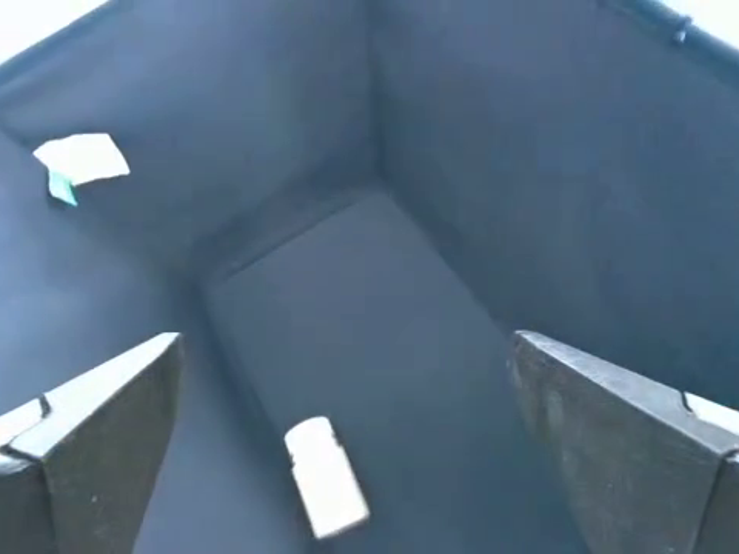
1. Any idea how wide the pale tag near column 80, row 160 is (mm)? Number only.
41
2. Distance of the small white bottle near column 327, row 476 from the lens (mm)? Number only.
349
